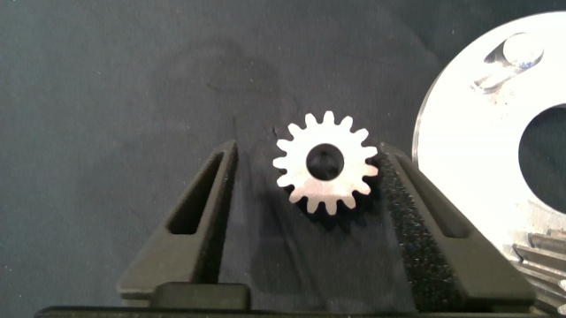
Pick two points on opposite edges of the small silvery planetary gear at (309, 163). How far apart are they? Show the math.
Physical size ≈ 3.6 cm
Opposite edges: (273, 163), (365, 163)
Size in pixels = 365 - 273 = 92 px
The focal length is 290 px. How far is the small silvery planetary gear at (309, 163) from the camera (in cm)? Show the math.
Distance from the camera = focal length · physical size / size in pixels = 290 · 3.6 / 92 = 11.3 cm
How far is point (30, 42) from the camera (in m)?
0.16
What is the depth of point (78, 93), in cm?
15.4
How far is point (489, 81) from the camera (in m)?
0.13
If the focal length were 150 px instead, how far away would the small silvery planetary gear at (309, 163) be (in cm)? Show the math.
Distance from the camera = focal length · physical size / size in pixels = 150 · 3.6 / 92 = 5.9 cm
